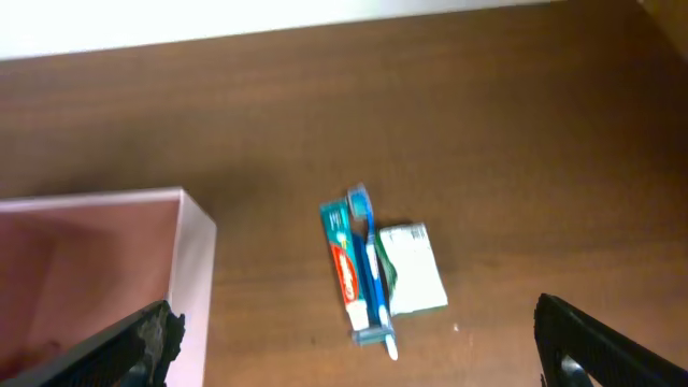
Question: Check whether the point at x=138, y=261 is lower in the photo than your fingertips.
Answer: no

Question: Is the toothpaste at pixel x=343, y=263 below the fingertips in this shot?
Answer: no

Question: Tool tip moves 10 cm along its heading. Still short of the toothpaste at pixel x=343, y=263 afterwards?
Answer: yes

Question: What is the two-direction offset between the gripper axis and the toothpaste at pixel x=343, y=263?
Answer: right 0.1 cm / down 15.2 cm

